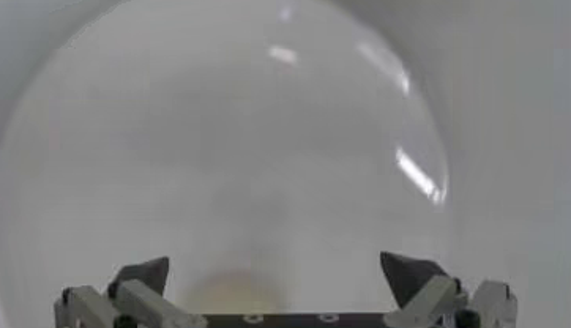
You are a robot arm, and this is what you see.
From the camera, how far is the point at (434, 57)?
about 0.41 m
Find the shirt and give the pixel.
shirt not found
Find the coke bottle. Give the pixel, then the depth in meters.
not in frame
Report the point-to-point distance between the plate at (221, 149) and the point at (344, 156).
about 0.09 m
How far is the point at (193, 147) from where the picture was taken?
about 0.35 m
